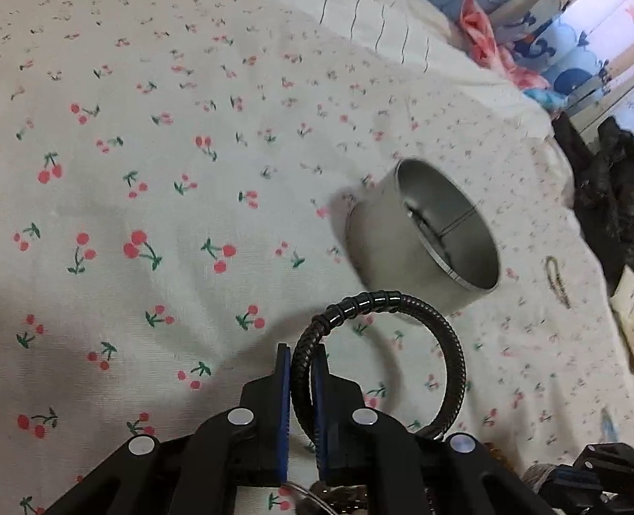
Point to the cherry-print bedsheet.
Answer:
(91,169)

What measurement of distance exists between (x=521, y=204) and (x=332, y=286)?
1.295ft

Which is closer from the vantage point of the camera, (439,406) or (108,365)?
(108,365)

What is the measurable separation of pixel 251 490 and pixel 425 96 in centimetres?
45.6

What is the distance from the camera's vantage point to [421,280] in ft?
0.528

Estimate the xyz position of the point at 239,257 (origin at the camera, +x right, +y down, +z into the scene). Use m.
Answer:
(-0.035, 0.000, 0.143)

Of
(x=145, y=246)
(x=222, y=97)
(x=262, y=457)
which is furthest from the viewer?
(x=222, y=97)

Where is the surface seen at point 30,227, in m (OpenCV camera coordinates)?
(-0.121, -0.015, 0.095)

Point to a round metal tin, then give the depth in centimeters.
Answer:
(423, 242), 15.3 centimeters

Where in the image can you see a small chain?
(558,281)

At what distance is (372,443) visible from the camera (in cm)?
6.7

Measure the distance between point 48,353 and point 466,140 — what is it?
18.99 inches

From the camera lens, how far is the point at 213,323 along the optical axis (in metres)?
0.124

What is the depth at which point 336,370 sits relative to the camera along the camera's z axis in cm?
14.3

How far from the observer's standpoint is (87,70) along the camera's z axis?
135 millimetres

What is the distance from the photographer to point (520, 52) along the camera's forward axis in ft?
2.790

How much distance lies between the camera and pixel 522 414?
0.200m

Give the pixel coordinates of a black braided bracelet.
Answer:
(452,366)

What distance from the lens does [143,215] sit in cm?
12.5

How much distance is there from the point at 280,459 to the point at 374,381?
0.097 m

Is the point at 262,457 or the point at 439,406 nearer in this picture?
the point at 262,457
